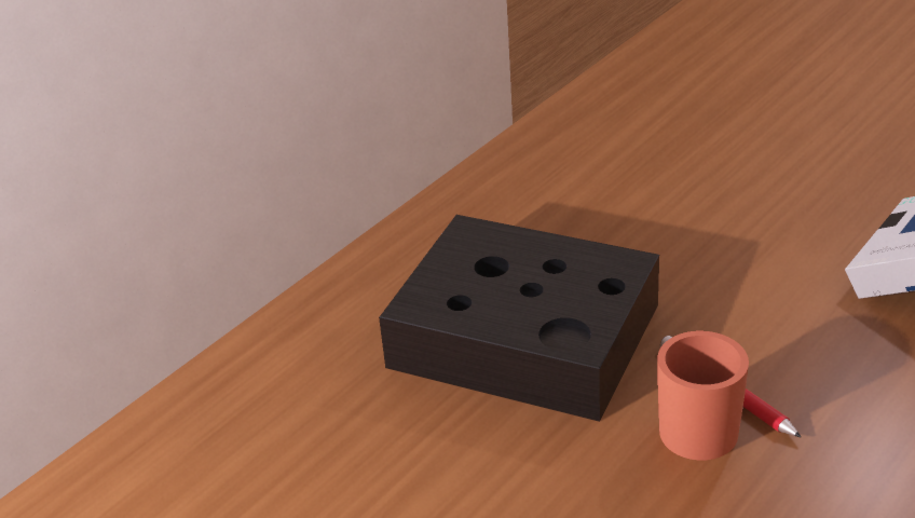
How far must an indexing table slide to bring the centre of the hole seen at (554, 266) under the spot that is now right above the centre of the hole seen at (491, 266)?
36 millimeters
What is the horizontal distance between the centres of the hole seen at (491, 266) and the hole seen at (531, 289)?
32 millimeters
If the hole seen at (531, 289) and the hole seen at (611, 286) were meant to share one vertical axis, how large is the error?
45 millimeters
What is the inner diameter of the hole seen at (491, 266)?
20 millimeters
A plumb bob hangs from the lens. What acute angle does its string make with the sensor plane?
36 deg
